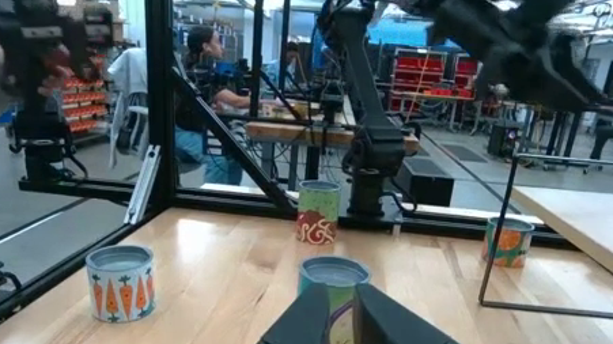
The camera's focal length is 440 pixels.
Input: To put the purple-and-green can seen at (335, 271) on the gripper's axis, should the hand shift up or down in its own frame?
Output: Down
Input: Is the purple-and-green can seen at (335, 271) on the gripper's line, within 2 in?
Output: No
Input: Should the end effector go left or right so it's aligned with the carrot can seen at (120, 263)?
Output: Left
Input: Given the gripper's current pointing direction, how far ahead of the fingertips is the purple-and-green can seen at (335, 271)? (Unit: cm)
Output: Approximately 25.9 cm
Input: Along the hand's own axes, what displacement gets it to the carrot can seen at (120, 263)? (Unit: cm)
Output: Left 19.5 cm, then down 12.8 cm, then forward 30.9 cm
